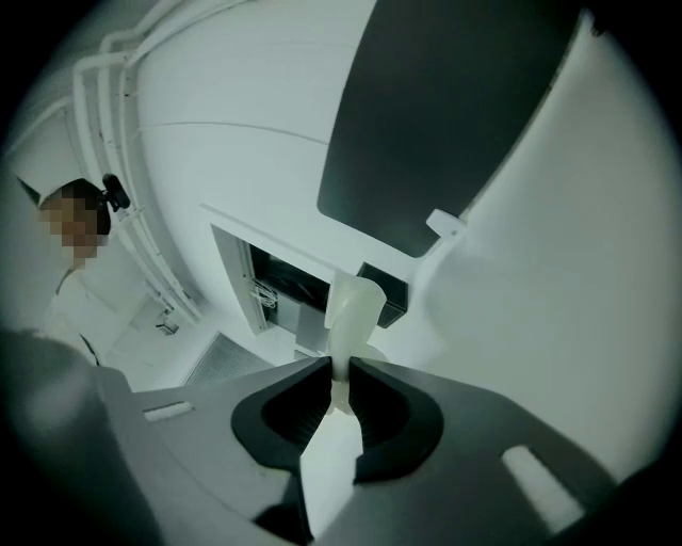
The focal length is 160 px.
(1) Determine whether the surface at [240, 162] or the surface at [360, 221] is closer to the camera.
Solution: the surface at [360, 221]
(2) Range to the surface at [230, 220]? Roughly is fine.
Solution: 0.73 meters
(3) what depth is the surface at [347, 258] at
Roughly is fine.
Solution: 0.67 meters
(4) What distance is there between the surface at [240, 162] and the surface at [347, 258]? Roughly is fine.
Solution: 0.60 meters
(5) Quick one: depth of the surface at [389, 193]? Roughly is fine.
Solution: 0.24 meters
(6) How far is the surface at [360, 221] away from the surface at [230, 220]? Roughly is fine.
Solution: 0.78 meters
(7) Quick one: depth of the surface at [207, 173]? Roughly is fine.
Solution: 0.58 meters
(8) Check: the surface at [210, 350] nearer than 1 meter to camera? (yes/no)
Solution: no
